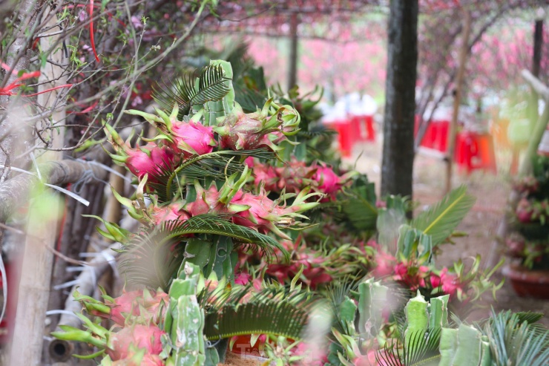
The depth of the pink dragon fruit at pixel (182,131) is 2.0 metres.
Relative to the camera, the green palm frond at pixel (171,246) sits at a depth of 2.0 metres.
The distance from the camera to the spot at pixel (27,292) is 2.6 metres.
From the lens, the spot at pixel (215,180) is about 2.1 metres away.
The actual distance between the green palm frond at pixel (171,246) and the spot at pixel (145,217) is close to 0.1 metres.
The direct distance between the spot at pixel (215,180) and the spot at pixel (27,292) works out to 0.8 metres.
Along the camera's viewing axis, the spot at pixel (200,148) is 2.0 metres out.
